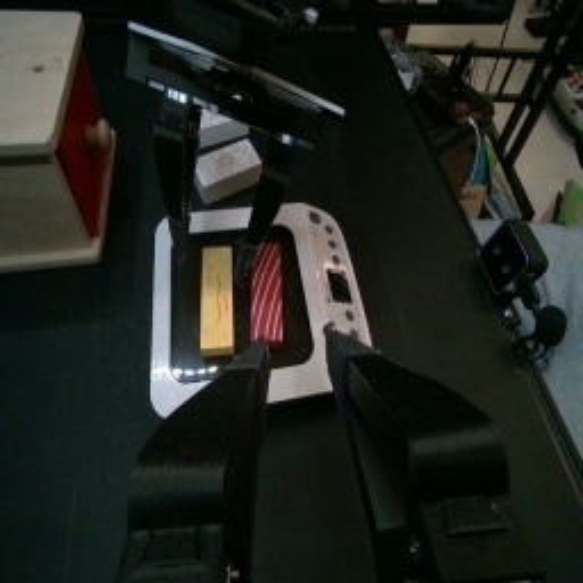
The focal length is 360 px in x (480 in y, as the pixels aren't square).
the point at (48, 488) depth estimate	0.253 meters.
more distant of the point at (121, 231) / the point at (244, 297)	The point at (121, 231).
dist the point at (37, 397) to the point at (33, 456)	0.036 meters.
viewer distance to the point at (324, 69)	0.527 meters.
